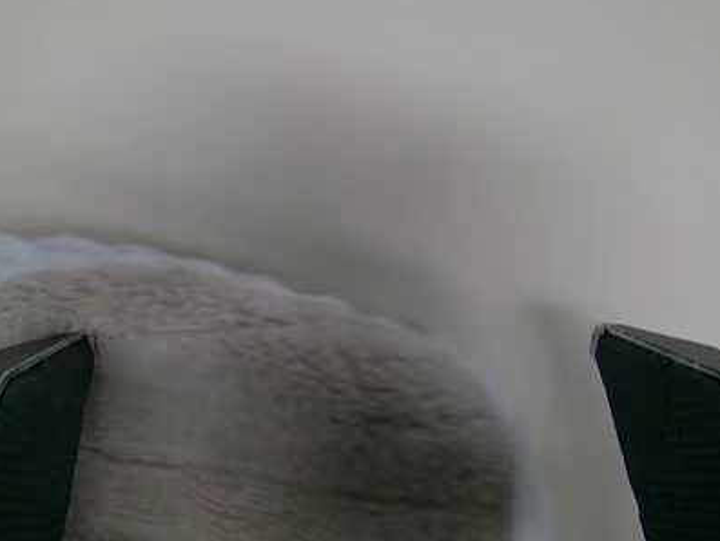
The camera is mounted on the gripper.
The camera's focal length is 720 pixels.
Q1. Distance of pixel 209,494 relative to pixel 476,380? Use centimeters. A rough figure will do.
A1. Straight line: 4 centimeters.

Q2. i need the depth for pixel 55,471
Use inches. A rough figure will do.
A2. It's roughly 3 inches from the lens.

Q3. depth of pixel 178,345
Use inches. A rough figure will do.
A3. It's 4 inches away.

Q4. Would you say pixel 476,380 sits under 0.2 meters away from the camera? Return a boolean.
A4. true

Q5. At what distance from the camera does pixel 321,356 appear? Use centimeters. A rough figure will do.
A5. Roughly 10 centimeters.

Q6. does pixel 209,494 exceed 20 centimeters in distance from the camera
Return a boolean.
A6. false

